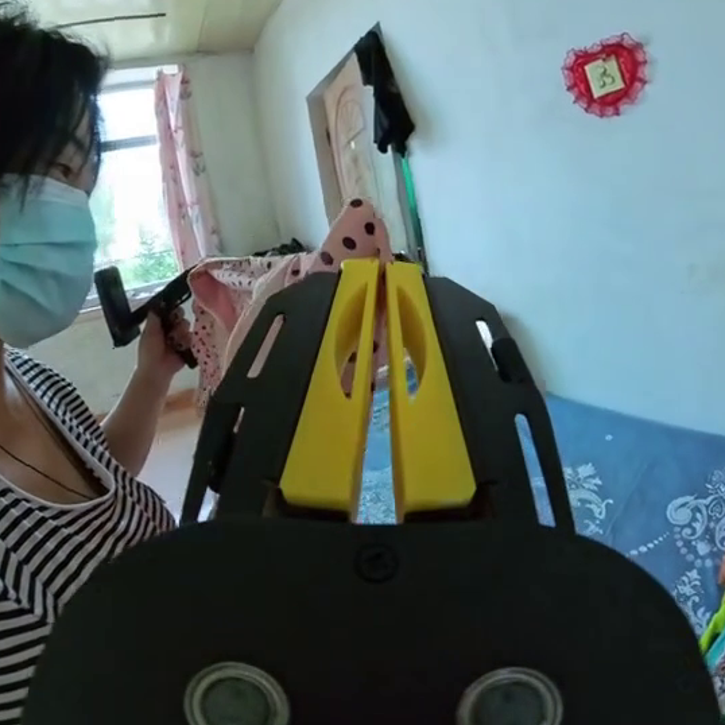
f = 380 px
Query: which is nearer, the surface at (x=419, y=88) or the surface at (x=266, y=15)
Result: The surface at (x=419, y=88).
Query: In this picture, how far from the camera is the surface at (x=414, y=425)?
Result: 2.9 inches.
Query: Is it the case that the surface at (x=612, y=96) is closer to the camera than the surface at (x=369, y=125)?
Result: Yep.
